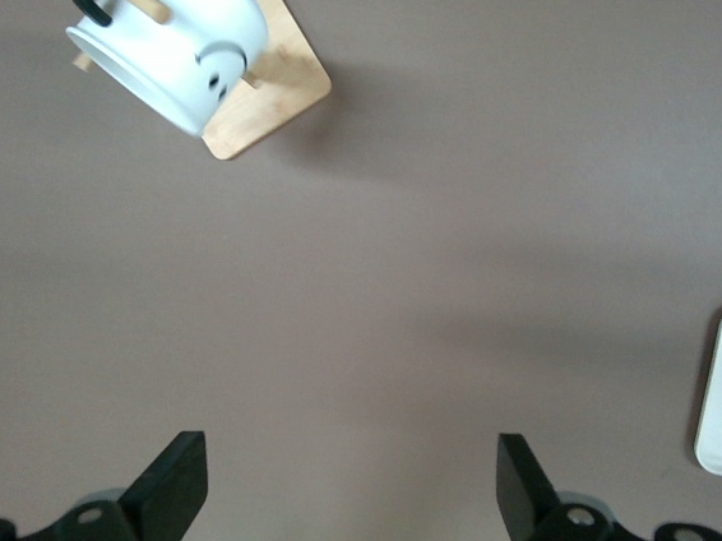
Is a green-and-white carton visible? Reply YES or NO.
NO

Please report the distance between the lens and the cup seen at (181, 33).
283 mm

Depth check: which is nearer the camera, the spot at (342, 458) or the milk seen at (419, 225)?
not in this picture

